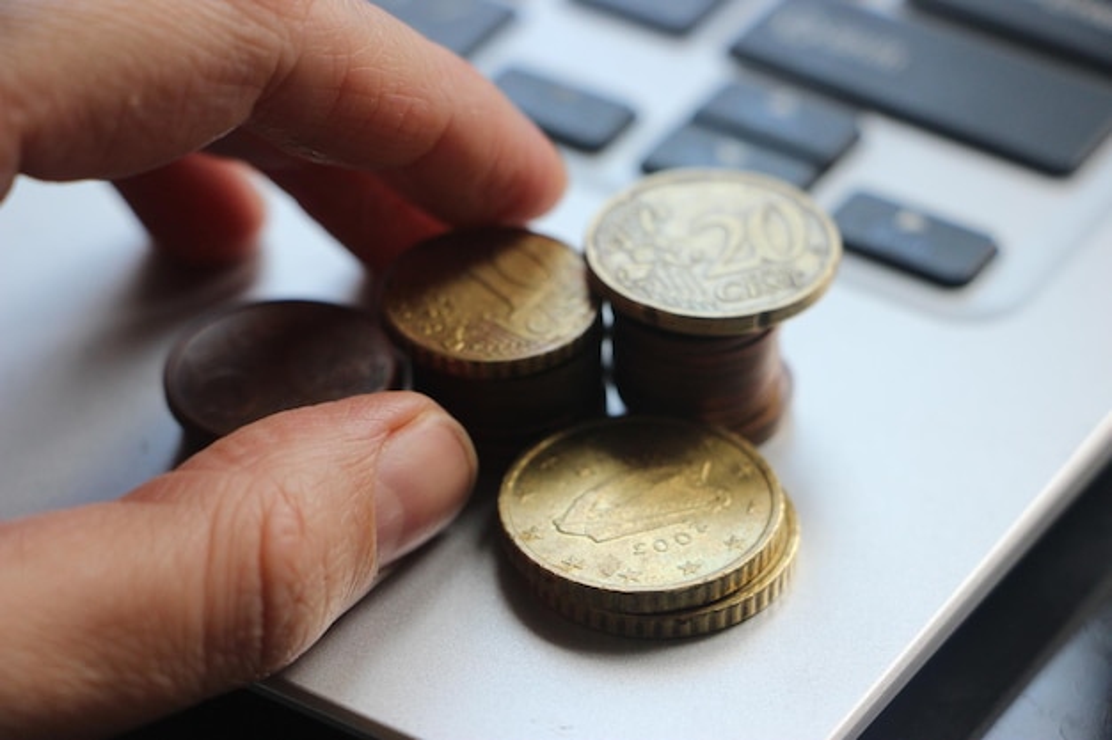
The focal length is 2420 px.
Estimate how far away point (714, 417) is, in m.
0.216
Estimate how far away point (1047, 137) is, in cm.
25.0
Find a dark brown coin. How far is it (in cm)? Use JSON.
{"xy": [276, 364], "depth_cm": 21.8}
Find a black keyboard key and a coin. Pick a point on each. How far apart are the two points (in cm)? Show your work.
Black keyboard key: pixel (725, 157), depth ≈ 24.8 cm
Coin: pixel (640, 513), depth ≈ 20.3 cm
Gap across the image ≈ 3.6 cm
Depth gap = 24.8 - 20.3 = 4.5 cm
Total distance = sqrt(gap across the image^2 + depth gap^2) = sqrt(3.6^2 + 4.5^2) = 5.8 cm
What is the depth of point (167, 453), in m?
0.217
